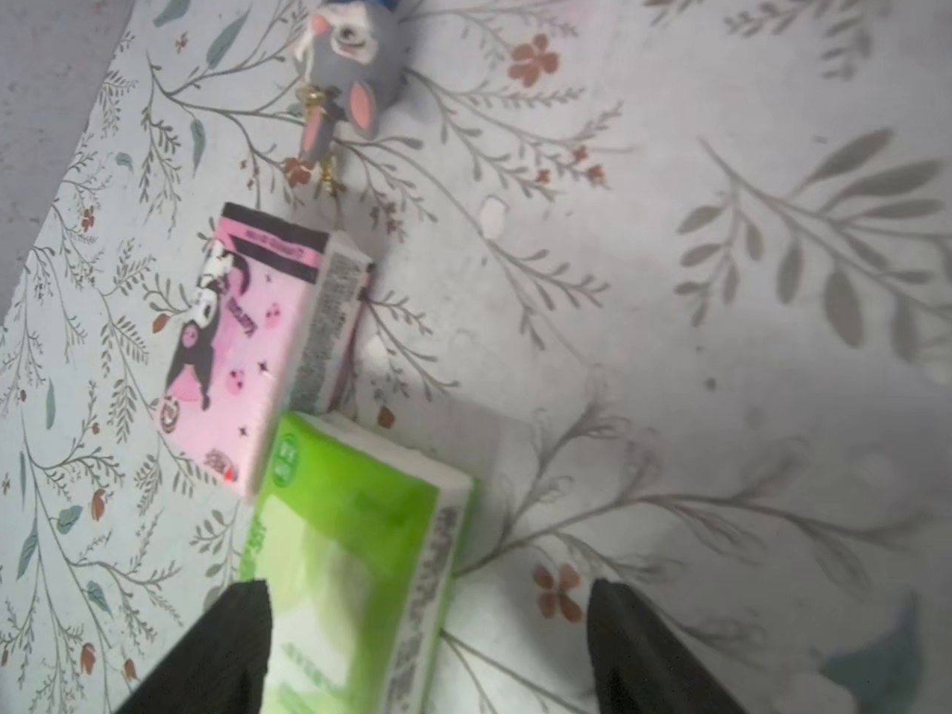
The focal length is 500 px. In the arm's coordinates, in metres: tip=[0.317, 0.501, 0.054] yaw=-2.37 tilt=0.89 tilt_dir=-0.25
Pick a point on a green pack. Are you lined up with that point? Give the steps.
Green pack: pixel (354, 587)
Where the gripper would land if lowered vertically: (499, 585)
Gap right in the picture ≈ -0.021 m
Gap up in the picture ≈ 0.002 m
Picture right, in the arm's axes = (cos(yaw), sin(yaw)) = (cos(-2.37), sin(-2.37)) = (-0.717, -0.697)
Picture up, in the arm's axes = (-sin(yaw), cos(yaw)) = (0.697, -0.717)
Move = gap right · picture right + gap up · picture up = -0.021 · (-0.717, -0.697) + 0.002 · (0.697, -0.717) = (0.016, 0.013) m
Target = tip + move = (0.317, 0.501) + (0.016, 0.013) = (0.333, 0.514) m
Length of the move = √(0.016² + 0.013²) = 0.021 m
Lined up (within 0.02 m)? 0.021 ≥ 0.02, so no
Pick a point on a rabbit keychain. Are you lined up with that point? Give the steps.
Rabbit keychain: pixel (354, 46)
Where the gripper would land if lowered vertically: (499, 585)
Gap right in the picture ≈ -0.026 m
Gap up in the picture ≈ 0.134 m
Picture right, in the arm's axes = (cos(yaw), sin(yaw)) = (cos(-2.37), sin(-2.37)) = (-0.717, -0.697)
Picture up, in the arm's axes = (-sin(yaw), cos(yaw)) = (0.697, -0.717)
Move = gap right · picture right + gap up · picture up = -0.026 · (-0.717, -0.697) + 0.134 · (0.697, -0.717) = (0.112, -0.078) m
Target = tip + move = (0.317, 0.501) + (0.112, -0.078) = (0.429, 0.423) m
Length of the move = √(0.112² + (-0.078)²) = 0.136 m
Lined up (within 0.02 m)? 0.136 ≥ 0.02, so no
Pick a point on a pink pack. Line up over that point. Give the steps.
Pink pack: pixel (243, 348)
Where the gripper would land if lowered vertically: (499, 585)
Gap right in the picture ≈ -0.063 m
Gap up in the picture ≈ 0.056 m
Picture right, in the arm's axes = (cos(yaw), sin(yaw)) = (cos(-2.37), sin(-2.37)) = (-0.717, -0.697)
Picture up, in the arm's axes = (-sin(yaw), cos(yaw)) = (0.697, -0.717)
Move = gap right · picture right + gap up · picture up = -0.063 · (-0.717, -0.697) + 0.056 · (0.697, -0.717) = (0.084, 0.004) m
Target = tip + move = (0.317, 0.501) + (0.084, 0.004) = (0.401, 0.505) m
Length of the move = √(0.084² + 0.004²) = 0.084 m
Lined up before moving (within 0.02 m)? 0.084 ≥ 0.02, so no
